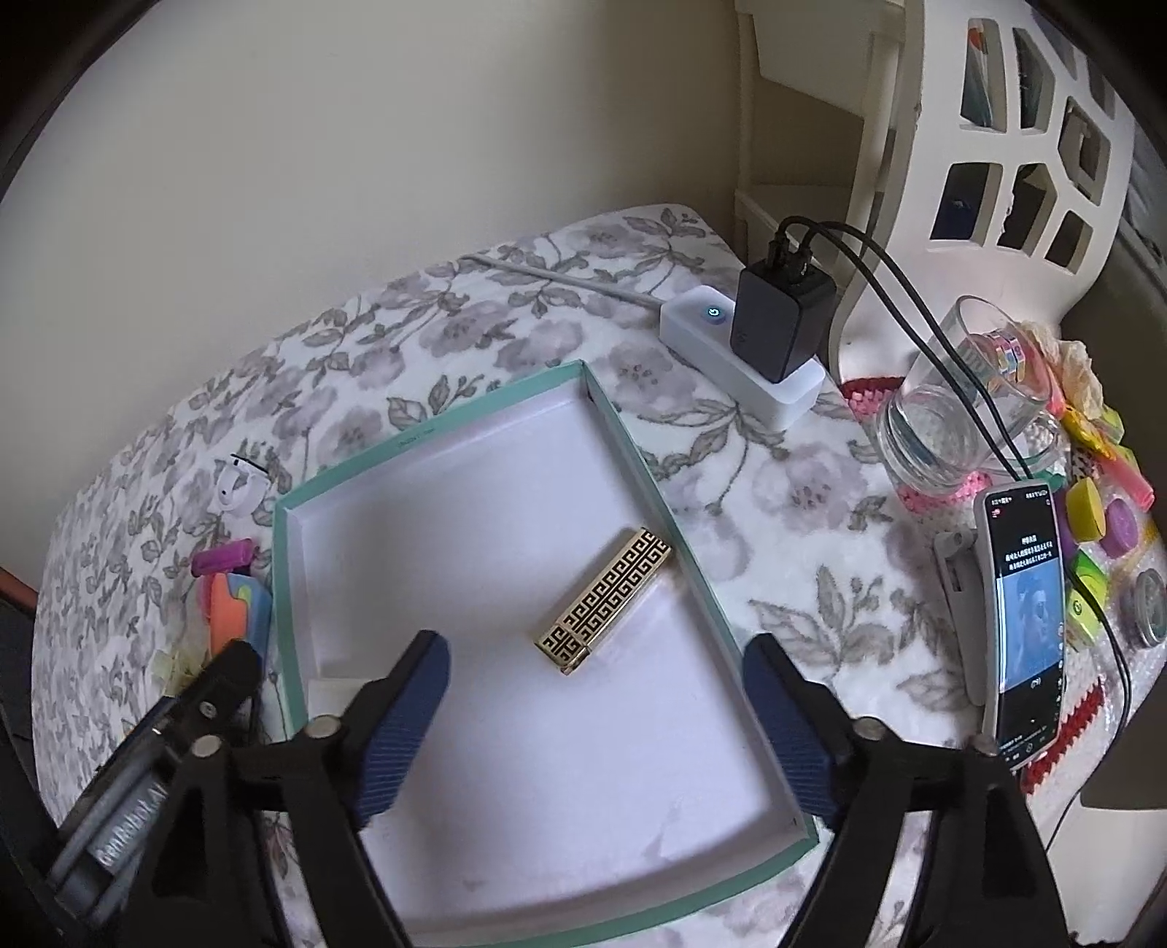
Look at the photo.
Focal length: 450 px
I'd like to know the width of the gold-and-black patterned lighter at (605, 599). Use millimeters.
Looks like 22 mm.
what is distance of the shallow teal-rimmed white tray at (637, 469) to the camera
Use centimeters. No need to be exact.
I'd estimate 24 cm.
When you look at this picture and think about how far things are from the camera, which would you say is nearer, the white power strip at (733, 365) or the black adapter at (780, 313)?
That would be the black adapter.
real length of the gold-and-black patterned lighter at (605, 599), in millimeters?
79 mm end to end.
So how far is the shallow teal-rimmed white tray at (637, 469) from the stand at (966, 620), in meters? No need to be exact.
About 0.22 m apart.
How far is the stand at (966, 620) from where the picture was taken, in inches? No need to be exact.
Maybe 8 in.
